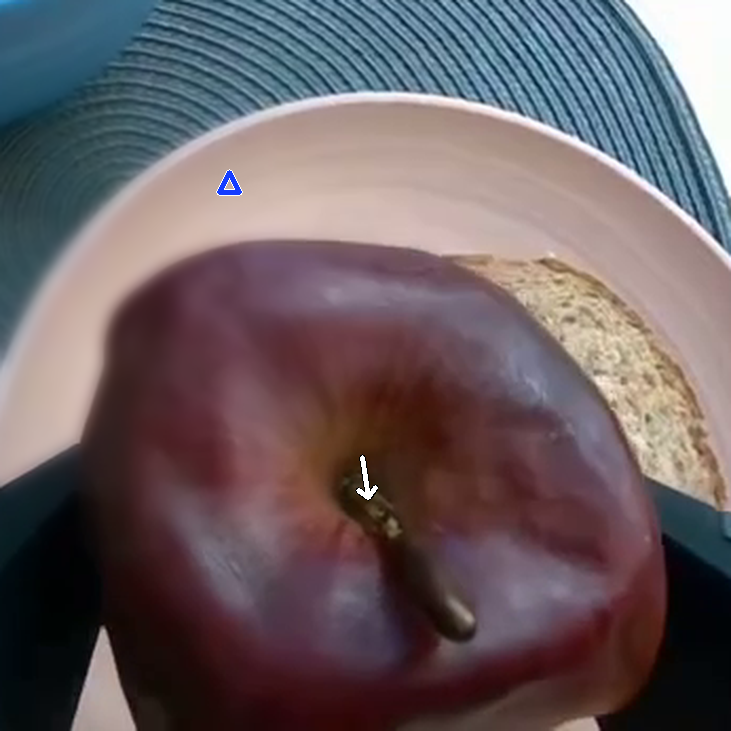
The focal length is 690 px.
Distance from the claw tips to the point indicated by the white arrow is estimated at 1.6 inches.
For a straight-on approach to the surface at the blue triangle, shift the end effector 0.8 inches to the left and 1.4 inches up.
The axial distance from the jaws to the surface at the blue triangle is 3.0 inches.
